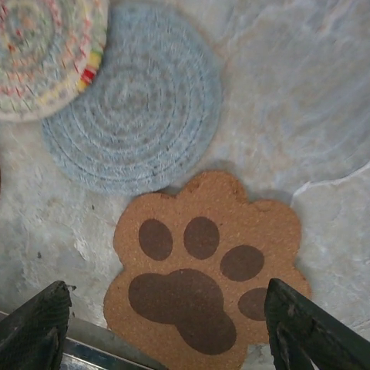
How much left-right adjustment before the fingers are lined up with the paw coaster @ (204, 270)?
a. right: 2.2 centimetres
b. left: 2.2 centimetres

a

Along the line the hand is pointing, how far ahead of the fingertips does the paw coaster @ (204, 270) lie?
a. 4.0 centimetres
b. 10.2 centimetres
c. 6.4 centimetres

c

